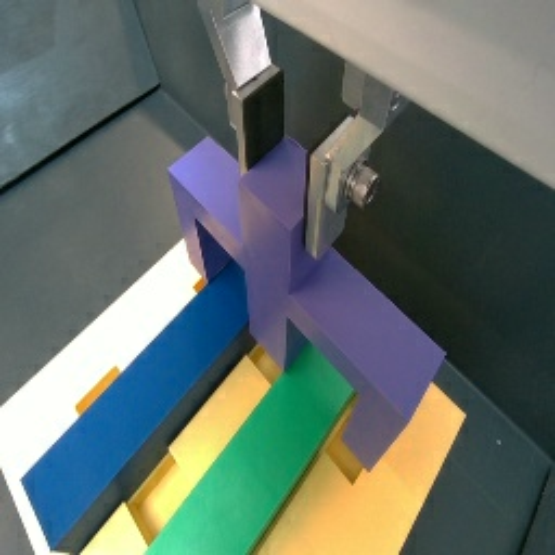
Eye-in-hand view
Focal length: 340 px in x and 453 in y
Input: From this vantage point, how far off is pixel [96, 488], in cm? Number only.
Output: 18.2
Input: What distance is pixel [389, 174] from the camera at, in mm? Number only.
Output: 282
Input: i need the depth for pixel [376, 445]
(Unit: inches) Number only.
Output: 6.4
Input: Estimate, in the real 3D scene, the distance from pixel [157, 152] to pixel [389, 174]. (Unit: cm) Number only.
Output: 28.1
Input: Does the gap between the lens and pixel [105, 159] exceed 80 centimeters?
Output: no
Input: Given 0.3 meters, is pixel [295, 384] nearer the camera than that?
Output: yes
